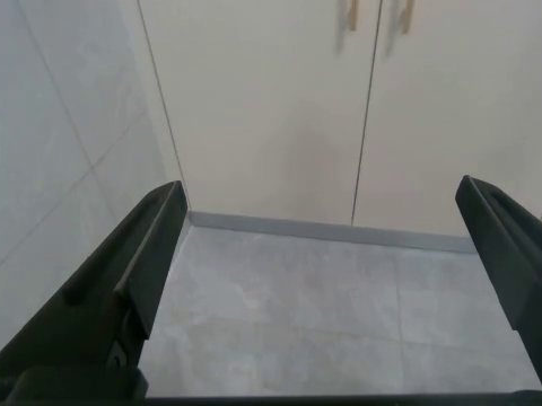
Q: How far from the camera would you say the spot at x=429, y=385 is? Report lengths in mm. Roughly is fine.
A: 683 millimetres
Q: Determine whether the spot at x=241, y=175 is located at a distance greater than 490 millimetres from the camera. (yes/no)
A: yes
Q: Guess how far the spot at x=377, y=332 is from the lens. Report lengths in mm. Roughly is fine.
A: 769 millimetres
Q: Not the pixel distance, the real one: how far is the spot at x=435, y=112 from the spot at x=241, y=175? Report lengths in mm. Roughly is fine.
A: 408 millimetres
Q: Which is at a greater distance from the camera, the spot at x=297, y=268 or the spot at x=435, y=112?
A: the spot at x=297, y=268
Q: Give me the range from the camera to the spot at x=341, y=162. Report lengths in mm. Roughly is fine.
A: 741 millimetres
